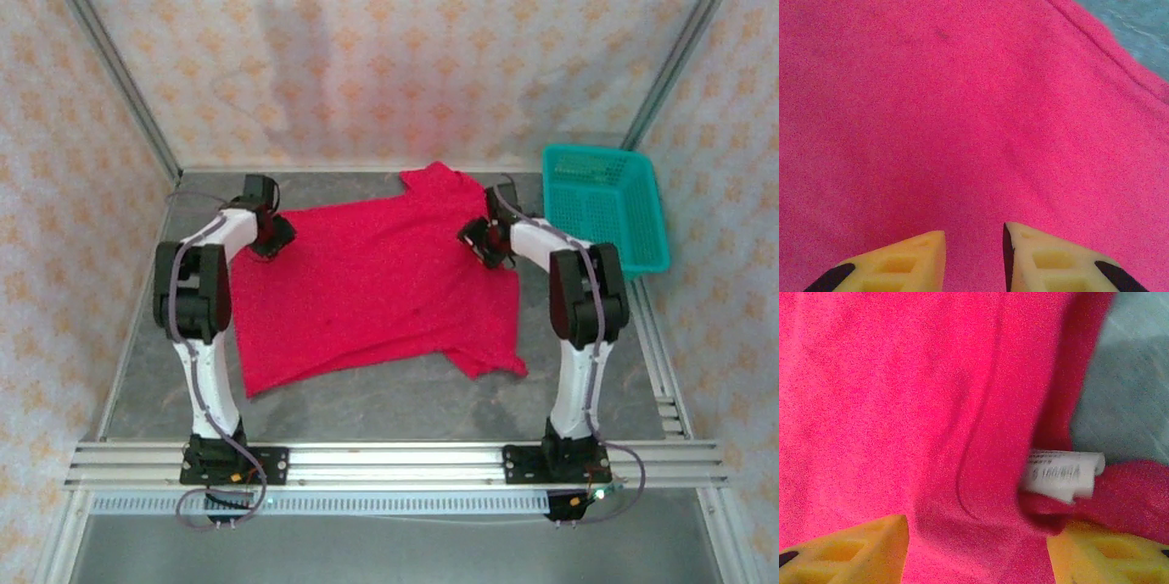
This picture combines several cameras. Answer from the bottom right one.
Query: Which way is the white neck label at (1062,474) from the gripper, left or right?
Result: right
